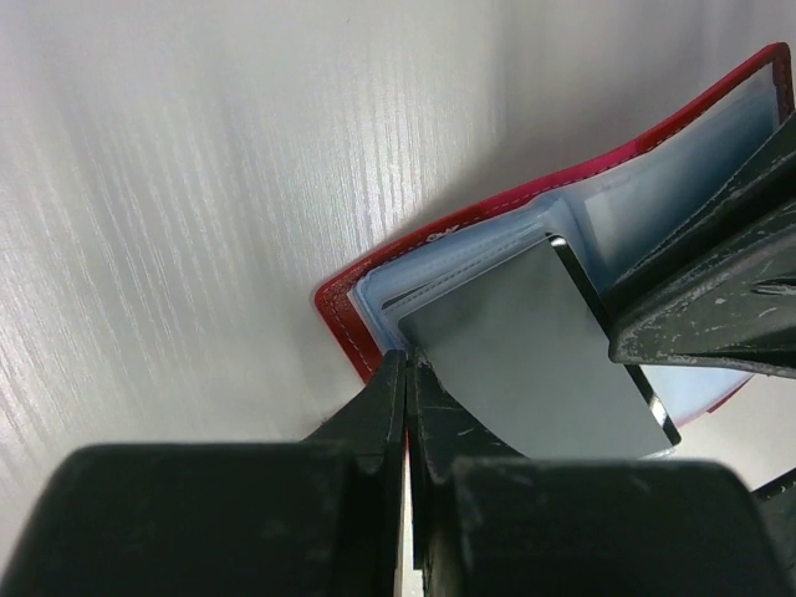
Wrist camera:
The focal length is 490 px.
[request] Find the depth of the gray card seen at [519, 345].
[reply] 14.4 cm.
